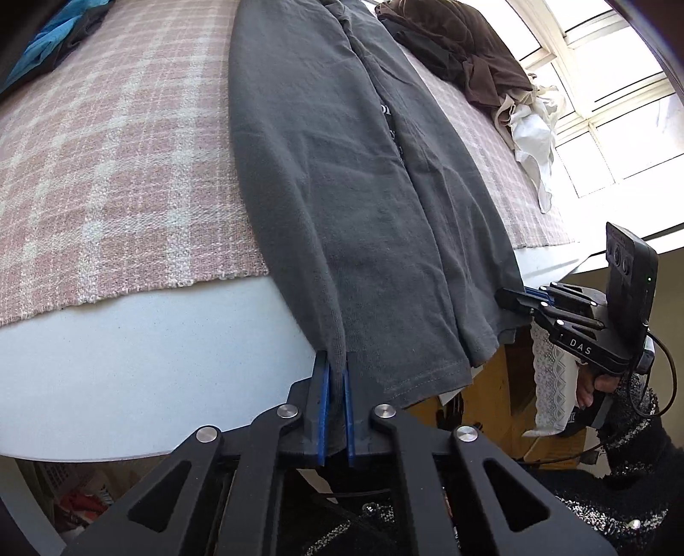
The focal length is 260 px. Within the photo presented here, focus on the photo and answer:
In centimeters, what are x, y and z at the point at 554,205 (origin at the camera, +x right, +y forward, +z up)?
(57.5, 49.9, 22.6)

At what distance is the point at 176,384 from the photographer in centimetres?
9.4

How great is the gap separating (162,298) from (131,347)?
0.090 feet

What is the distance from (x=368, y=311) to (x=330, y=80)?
0.18 m

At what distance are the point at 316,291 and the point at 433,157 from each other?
0.15 meters

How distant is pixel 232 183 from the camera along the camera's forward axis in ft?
0.41

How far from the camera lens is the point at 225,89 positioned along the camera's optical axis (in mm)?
131

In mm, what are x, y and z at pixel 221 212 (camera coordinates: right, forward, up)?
(-59, 118, 39)

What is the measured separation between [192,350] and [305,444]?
0.220ft

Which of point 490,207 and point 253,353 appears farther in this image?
point 490,207

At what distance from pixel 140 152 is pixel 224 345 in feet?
0.39

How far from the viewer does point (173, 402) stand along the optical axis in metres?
0.09

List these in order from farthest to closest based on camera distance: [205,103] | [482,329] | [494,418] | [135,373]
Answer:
1. [494,418]
2. [482,329]
3. [205,103]
4. [135,373]

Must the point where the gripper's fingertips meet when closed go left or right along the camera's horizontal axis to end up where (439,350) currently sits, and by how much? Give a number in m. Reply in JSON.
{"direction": "right", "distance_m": 0.064}

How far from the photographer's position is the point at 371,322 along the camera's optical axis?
0.458 ft

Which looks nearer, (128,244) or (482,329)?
(128,244)

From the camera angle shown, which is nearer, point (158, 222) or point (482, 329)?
point (158, 222)

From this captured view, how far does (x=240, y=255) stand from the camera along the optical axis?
12.0 cm

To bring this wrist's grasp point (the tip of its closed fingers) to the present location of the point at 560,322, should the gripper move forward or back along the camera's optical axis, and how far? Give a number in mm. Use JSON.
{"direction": "forward", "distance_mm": 44}

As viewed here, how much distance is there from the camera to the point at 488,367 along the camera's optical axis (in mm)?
863

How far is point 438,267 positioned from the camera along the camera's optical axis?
165 mm

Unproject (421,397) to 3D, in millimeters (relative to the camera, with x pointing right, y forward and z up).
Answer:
(49, 142, -63)

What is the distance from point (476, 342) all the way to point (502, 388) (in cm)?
100.5

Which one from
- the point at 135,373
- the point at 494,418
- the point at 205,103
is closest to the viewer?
the point at 135,373

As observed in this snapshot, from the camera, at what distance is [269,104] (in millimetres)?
133

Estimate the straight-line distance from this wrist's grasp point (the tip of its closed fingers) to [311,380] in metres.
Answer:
0.04

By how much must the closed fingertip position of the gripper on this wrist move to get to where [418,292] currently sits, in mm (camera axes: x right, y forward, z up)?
(49, 25, 33)
